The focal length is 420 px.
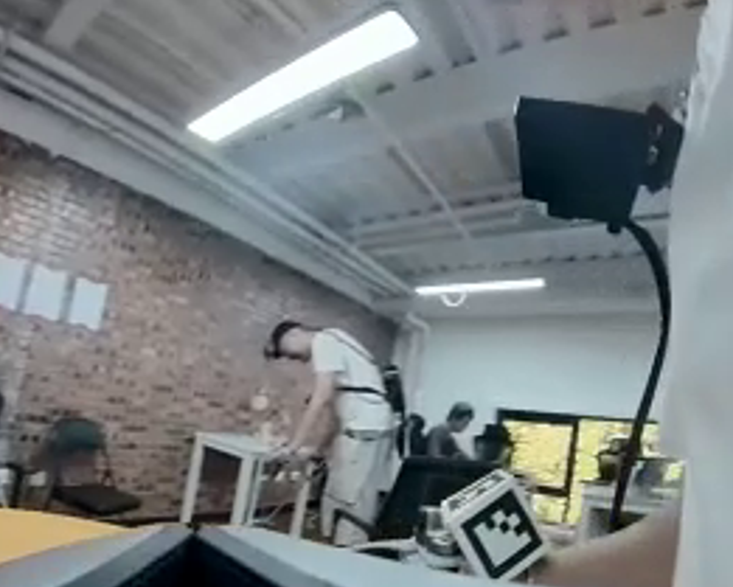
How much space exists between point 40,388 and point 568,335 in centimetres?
496.4

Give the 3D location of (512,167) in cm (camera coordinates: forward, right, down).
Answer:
(344.7, 115.6, -95.7)

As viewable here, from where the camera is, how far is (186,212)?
2959 millimetres

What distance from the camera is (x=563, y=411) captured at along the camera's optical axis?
15.036 feet

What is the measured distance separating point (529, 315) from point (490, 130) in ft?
8.398

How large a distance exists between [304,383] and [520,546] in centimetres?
405.3

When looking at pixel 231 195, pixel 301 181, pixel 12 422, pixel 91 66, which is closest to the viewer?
pixel 12 422

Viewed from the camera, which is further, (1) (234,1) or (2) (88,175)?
(2) (88,175)

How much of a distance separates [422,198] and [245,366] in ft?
6.926

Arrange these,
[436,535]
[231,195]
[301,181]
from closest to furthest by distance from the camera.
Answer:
1. [436,535]
2. [231,195]
3. [301,181]

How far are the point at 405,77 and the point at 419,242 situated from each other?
81.16 inches

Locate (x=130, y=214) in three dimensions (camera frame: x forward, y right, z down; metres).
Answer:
(2.564, -1.561, -0.574)

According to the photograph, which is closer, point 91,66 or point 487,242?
point 91,66

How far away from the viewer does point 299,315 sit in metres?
4.229

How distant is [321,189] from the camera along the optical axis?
12.376 ft

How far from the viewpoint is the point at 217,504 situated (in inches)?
121.63

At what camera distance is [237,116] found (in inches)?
77.02

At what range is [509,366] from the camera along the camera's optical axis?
4.911 meters

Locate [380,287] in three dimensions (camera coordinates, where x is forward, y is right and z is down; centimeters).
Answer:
(507.1, 16.2, -6.4)

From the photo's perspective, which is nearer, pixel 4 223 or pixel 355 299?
pixel 4 223

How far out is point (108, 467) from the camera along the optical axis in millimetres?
2171

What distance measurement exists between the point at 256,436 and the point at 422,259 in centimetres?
266.6

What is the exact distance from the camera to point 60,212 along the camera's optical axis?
208.2 cm
